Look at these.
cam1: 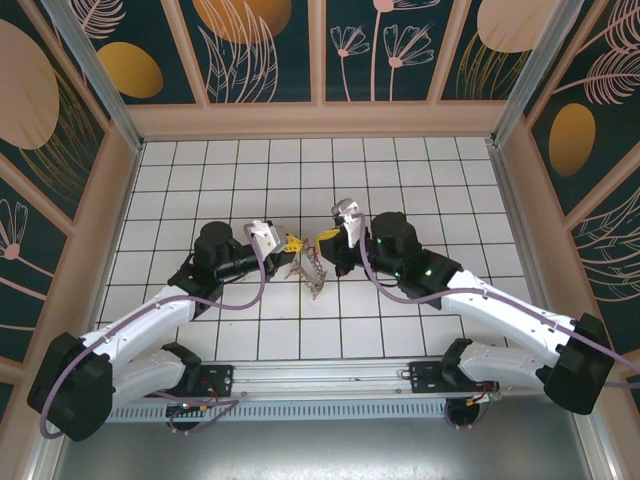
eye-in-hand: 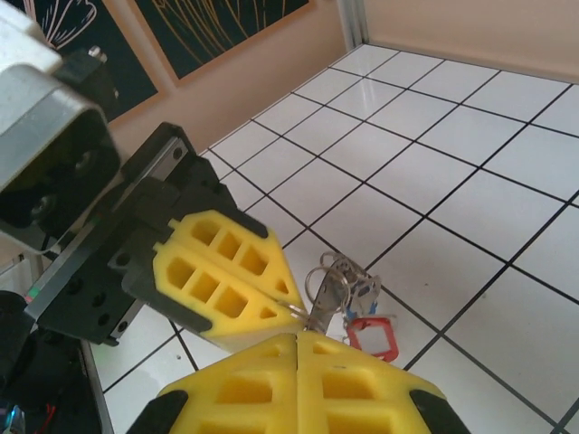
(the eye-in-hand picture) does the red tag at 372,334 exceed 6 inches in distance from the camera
yep
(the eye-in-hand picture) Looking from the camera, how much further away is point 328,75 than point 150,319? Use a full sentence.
Along the optical axis, point 328,75 lies beyond point 150,319 by 10.6 inches.
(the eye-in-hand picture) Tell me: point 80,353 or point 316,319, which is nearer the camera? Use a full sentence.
Of point 80,353 and point 316,319, the camera is closer to point 316,319.
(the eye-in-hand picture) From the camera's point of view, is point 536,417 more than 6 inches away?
yep
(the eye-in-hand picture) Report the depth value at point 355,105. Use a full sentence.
Point 355,105 sits 23.9 inches from the camera.
